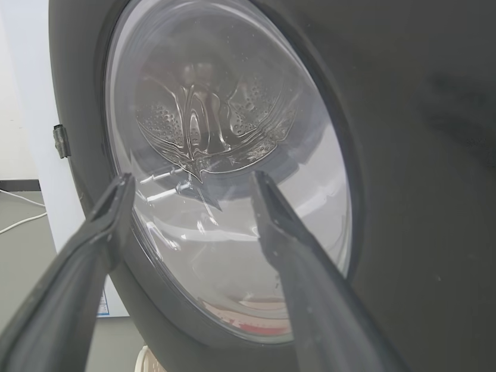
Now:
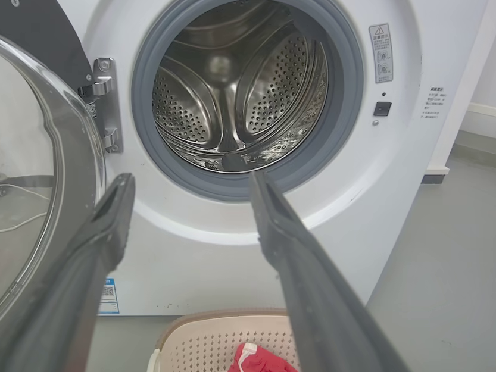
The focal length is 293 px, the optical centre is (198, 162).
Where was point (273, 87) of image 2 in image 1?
[255, 90]
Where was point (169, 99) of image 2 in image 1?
[155, 104]
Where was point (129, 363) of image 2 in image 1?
[119, 362]
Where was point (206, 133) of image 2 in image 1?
[191, 136]
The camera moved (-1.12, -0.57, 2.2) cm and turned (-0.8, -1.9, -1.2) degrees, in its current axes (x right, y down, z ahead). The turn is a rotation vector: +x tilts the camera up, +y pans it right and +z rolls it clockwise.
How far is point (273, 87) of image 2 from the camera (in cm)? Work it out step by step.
Match in image 1: (255, 90)
Lens distortion: small
With the camera's turn undone = (255, 90) rotated by (0.8, 1.9, 1.2) degrees = (267, 86)
Shift in x = 267 - 273 = -6 px, too small to triangulate
Estimated depth ≈ 81.5 cm
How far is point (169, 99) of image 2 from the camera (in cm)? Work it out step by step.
Match in image 1: (155, 104)
Lens distortion: small
With the camera's turn undone = (155, 104) rotated by (0.8, 1.9, 1.2) degrees = (166, 99)
Shift in x = 166 - 169 = -3 px, too small to triangulate
Estimated depth ≈ 79.0 cm
